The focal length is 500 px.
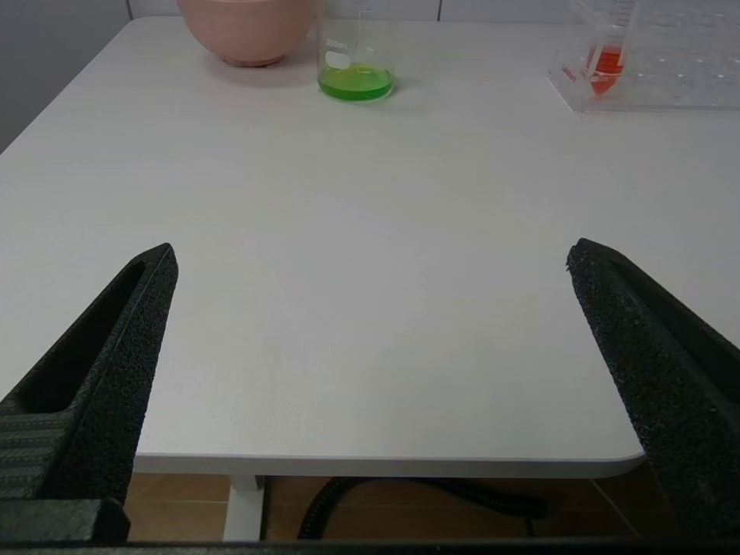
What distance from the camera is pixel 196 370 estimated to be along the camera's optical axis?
24.6 centimetres

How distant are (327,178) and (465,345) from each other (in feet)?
0.570

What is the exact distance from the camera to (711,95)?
0.486 metres

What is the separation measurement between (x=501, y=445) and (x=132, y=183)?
0.303 meters

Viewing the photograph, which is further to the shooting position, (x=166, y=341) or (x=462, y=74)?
(x=462, y=74)

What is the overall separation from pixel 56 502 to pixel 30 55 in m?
0.823

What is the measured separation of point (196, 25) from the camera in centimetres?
47.1

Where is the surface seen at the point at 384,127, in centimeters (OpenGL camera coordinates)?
(1.2, 13.0, -43.4)

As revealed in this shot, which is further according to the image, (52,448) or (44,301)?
(44,301)

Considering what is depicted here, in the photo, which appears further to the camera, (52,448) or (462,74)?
(462,74)

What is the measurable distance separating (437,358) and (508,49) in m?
0.435

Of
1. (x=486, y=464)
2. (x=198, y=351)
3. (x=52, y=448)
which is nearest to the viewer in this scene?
(x=52, y=448)

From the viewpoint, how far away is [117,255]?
301 mm

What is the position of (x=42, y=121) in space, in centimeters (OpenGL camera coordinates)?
(-28.3, 13.5, -40.7)

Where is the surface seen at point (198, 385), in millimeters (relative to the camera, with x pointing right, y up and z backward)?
(-84, -53, -239)

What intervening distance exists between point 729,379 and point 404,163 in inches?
12.97

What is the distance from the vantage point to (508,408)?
24.3cm

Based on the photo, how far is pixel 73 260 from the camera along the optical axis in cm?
29.5

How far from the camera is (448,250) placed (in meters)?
0.322

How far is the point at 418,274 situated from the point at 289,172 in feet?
0.459

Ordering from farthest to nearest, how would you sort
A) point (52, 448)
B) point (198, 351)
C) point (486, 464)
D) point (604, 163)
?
point (604, 163), point (198, 351), point (486, 464), point (52, 448)

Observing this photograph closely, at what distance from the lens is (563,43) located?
58.3 centimetres

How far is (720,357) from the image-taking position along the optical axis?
86 millimetres
